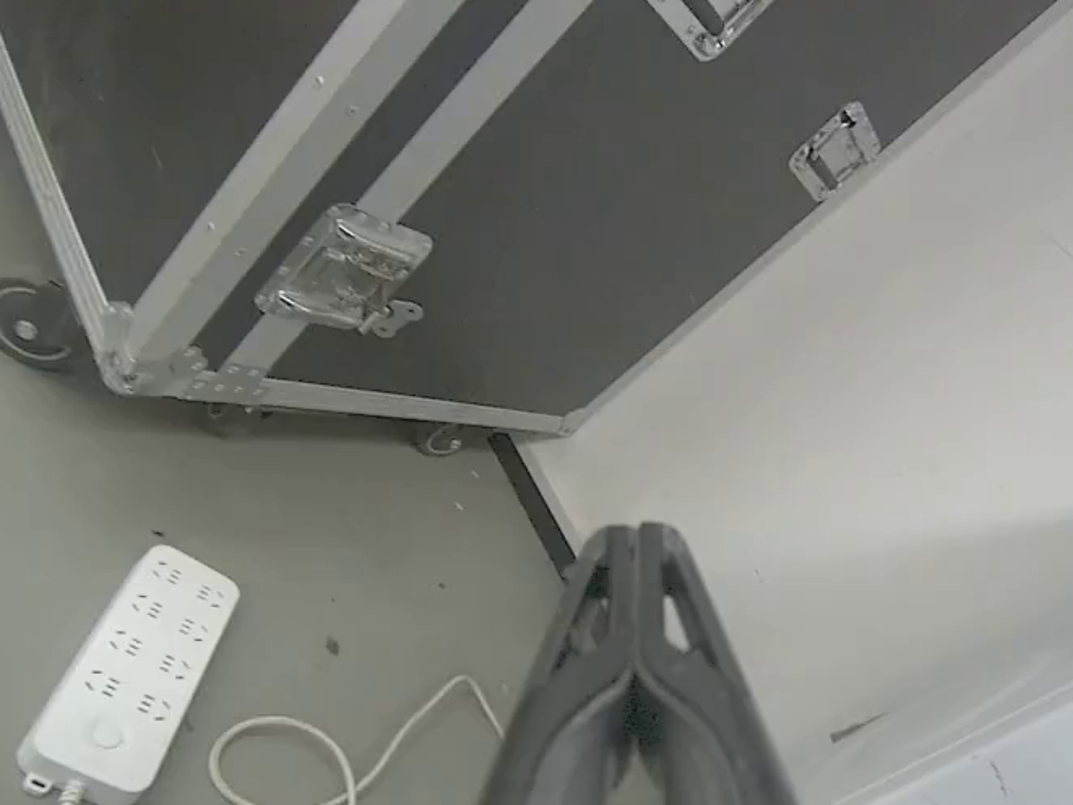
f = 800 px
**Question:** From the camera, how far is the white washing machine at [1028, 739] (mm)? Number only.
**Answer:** 491

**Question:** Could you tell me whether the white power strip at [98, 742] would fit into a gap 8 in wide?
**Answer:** Yep

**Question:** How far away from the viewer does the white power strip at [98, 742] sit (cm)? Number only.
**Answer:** 60.2

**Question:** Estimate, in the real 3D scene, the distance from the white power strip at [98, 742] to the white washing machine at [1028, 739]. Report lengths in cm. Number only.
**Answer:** 67.1

